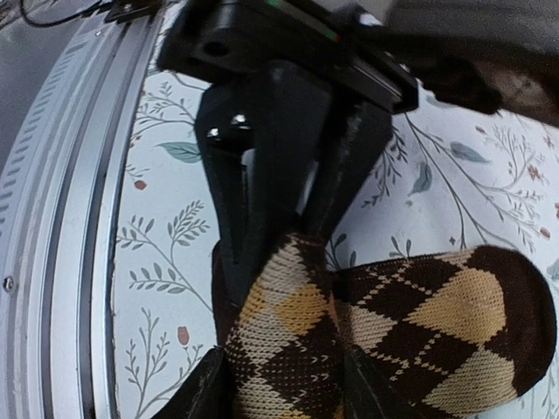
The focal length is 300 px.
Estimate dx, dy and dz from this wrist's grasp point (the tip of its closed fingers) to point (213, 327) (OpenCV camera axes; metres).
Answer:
(-0.031, 0.000, 0.027)

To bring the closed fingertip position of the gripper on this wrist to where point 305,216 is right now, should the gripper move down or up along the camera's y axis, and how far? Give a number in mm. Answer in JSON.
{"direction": "up", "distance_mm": 49}

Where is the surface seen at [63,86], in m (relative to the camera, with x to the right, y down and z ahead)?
(-0.205, -0.114, 0.213)

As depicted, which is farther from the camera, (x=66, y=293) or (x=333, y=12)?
(x=66, y=293)

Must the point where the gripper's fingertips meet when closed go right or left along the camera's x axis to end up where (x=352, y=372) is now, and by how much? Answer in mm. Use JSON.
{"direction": "right", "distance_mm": 19}

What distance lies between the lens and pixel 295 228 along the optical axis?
0.313 ft

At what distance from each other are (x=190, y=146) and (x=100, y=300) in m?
0.100

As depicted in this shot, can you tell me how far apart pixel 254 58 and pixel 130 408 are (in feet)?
0.484

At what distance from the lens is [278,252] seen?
8.3 cm

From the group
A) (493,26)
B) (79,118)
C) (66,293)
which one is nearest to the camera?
(493,26)

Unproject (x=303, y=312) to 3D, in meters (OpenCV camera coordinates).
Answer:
(0.006, 0.030, 0.080)

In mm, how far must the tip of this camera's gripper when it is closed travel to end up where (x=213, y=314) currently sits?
41

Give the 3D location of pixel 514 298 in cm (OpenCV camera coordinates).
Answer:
(9.9, 3.9, 9.6)

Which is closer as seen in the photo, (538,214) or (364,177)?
(364,177)

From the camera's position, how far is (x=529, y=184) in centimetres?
14.9

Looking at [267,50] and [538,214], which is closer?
[267,50]

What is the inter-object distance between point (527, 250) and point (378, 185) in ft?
0.326

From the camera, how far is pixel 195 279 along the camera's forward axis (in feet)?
0.429

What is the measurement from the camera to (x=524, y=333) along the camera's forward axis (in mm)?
88

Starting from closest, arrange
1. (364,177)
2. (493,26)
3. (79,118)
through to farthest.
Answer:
1. (493,26)
2. (364,177)
3. (79,118)

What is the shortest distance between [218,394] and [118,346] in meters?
0.078

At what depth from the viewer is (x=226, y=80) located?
3.83 inches

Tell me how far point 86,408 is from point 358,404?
0.129 meters

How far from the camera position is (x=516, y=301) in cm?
9.5

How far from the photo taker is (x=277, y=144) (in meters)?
0.079

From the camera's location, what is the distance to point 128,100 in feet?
0.634

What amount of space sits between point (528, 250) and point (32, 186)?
0.321m
